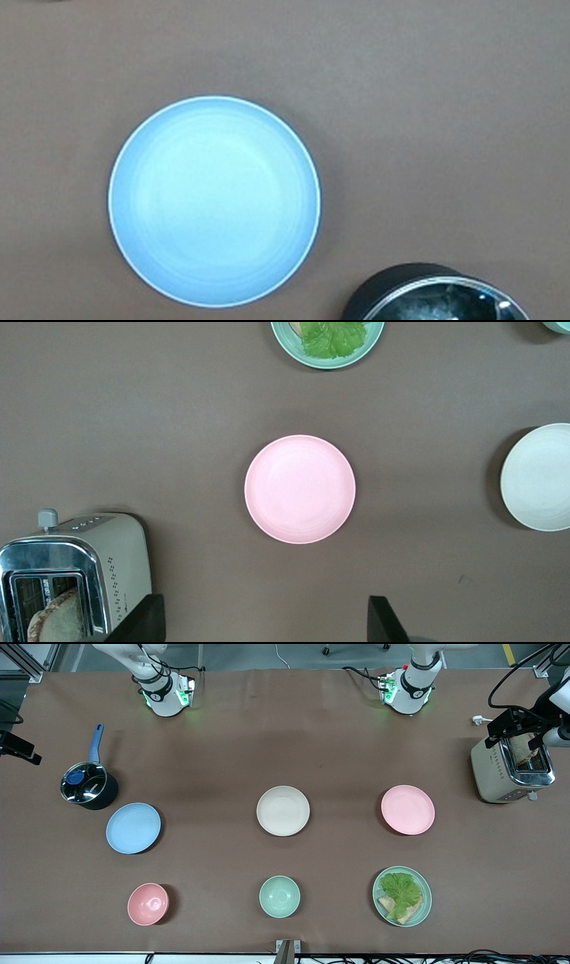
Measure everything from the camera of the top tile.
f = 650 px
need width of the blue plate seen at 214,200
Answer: 20.0 centimetres
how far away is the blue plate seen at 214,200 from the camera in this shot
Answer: 62.5 centimetres
